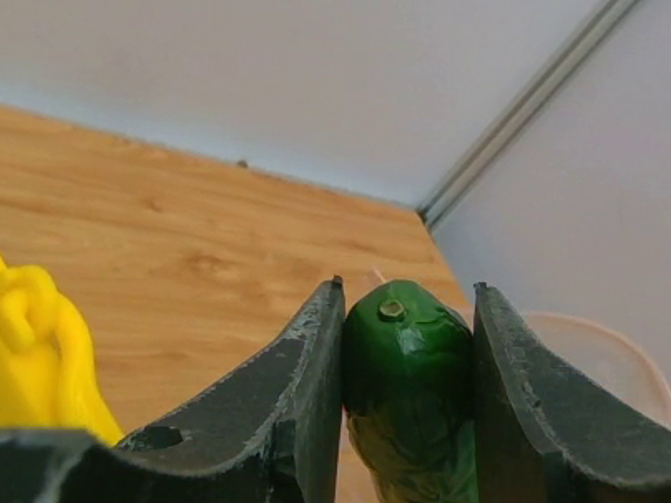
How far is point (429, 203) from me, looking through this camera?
996 mm.

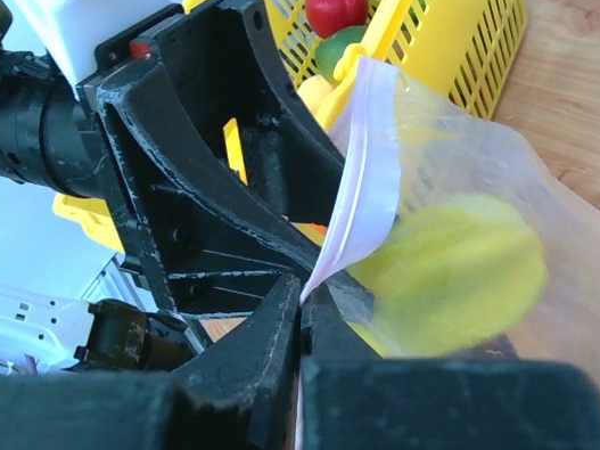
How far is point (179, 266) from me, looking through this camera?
184 mm.

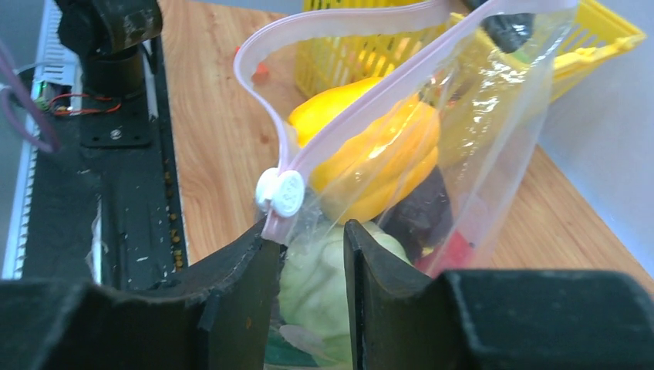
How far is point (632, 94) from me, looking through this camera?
574 mm.

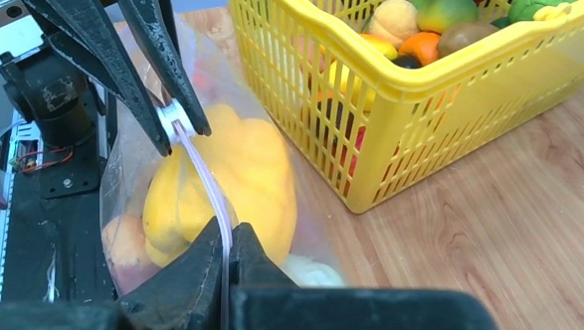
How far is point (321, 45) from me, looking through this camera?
359 mm.

